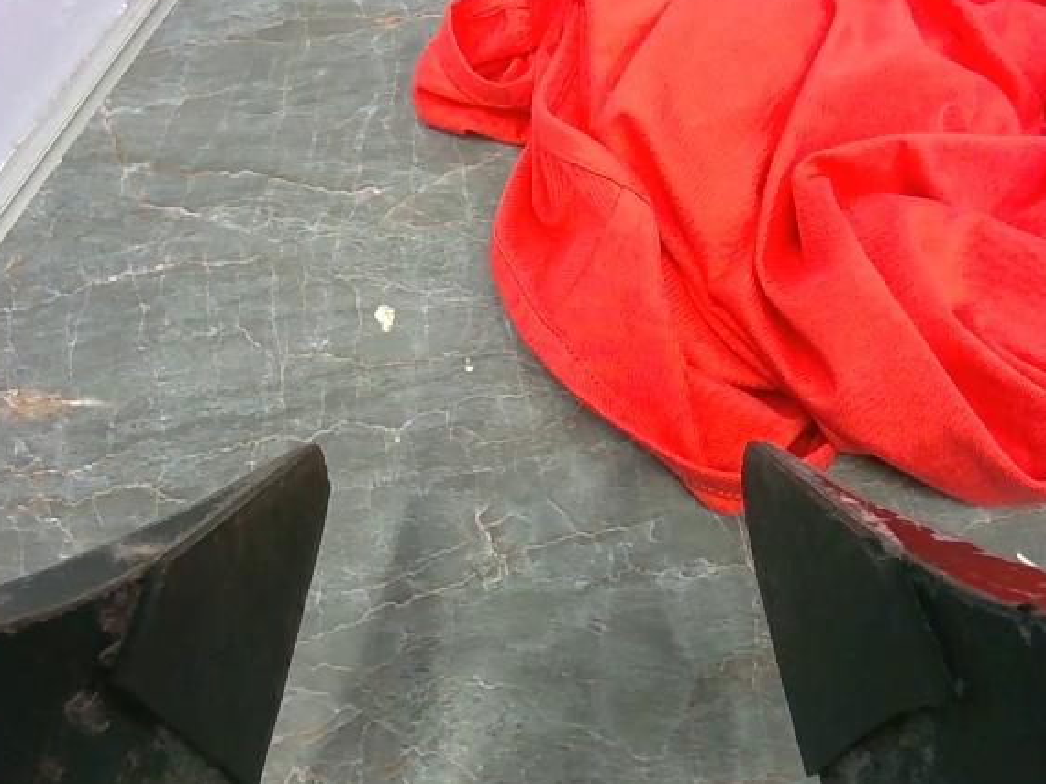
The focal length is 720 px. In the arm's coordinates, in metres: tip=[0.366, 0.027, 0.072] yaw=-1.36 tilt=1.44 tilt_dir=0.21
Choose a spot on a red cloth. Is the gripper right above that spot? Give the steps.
Red cloth: pixel (808, 217)
Where the gripper would land: (539, 549)
Offset right in the image ≈ 0.080 m
Offset up in the image ≈ 0.083 m
Image right, in the arm's axes = (cos(yaw), sin(yaw)) = (cos(-1.36), sin(-1.36)) = (0.209, -0.978)
Image up, in the arm's axes = (-sin(yaw), cos(yaw)) = (0.978, 0.209)
Move = offset right × image right + offset up × image up = 0.080 × (0.209, -0.978) + 0.083 × (0.978, 0.209) = (0.098, -0.061) m
Target = tip + move = (0.366, 0.027) + (0.098, -0.061) = (0.464, -0.034) m
Distance to move = √(0.098² + (-0.061)²) = 0.115 m
Lined up (within 0.02 m)? 0.115 ≥ 0.02, so no
